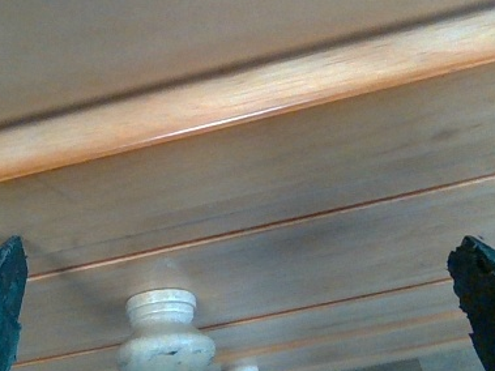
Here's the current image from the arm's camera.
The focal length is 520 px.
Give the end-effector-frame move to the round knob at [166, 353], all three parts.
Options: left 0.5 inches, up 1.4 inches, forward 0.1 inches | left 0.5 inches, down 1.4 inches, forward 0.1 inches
left 0.5 inches, down 1.4 inches, forward 0.1 inches
